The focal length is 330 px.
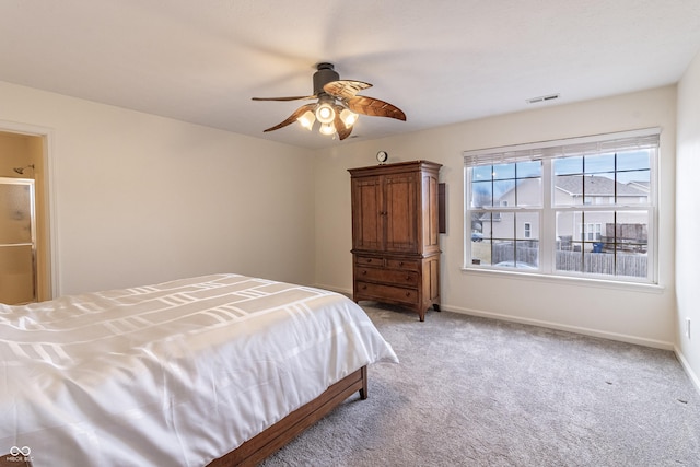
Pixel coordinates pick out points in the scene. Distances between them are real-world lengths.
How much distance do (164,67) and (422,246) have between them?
121 inches

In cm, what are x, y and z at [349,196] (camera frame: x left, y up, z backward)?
(1, 60, -525)

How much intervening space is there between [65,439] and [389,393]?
185 centimetres

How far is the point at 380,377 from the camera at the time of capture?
256 cm

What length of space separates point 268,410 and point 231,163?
361 cm

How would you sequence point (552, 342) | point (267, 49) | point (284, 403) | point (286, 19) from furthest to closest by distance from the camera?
point (552, 342) → point (267, 49) → point (286, 19) → point (284, 403)

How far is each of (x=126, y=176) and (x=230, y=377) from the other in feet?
9.83

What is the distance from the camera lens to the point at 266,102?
329 cm

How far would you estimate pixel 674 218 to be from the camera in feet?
9.75

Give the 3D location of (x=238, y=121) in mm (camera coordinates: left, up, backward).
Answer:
(1341, 1347, -3955)

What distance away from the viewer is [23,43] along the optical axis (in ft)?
7.06

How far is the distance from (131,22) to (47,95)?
5.75ft

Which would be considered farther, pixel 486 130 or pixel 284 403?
pixel 486 130

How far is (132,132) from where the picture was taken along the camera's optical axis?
3498mm

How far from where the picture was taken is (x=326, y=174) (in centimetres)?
550

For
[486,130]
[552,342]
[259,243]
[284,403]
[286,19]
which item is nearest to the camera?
[284,403]

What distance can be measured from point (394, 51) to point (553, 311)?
10.4 ft

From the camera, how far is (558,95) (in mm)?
3189

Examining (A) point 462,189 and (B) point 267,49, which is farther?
(A) point 462,189

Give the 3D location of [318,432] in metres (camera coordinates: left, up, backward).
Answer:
(0.18, -1.17, -1.92)

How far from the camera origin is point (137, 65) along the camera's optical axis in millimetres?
2482

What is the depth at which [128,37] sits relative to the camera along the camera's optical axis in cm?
211

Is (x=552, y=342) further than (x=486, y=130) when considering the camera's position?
No
